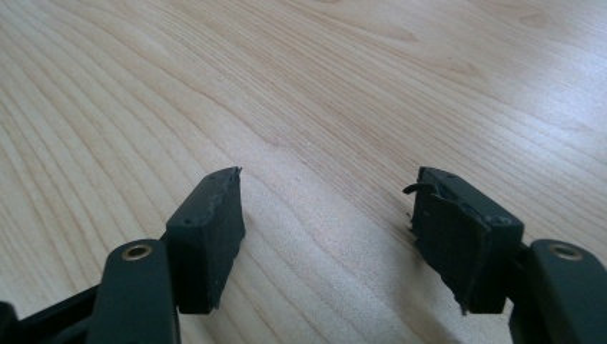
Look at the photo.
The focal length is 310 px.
real distance point (496, 197) to point (199, 30) (cm)	15.8
point (199, 30) range from camera (cm)	16.3
point (467, 75) depth (from camera) (cm)	14.6
point (476, 63) range from camera (cm)	14.9
camera-to-point (212, 297) distance (cm)	6.7
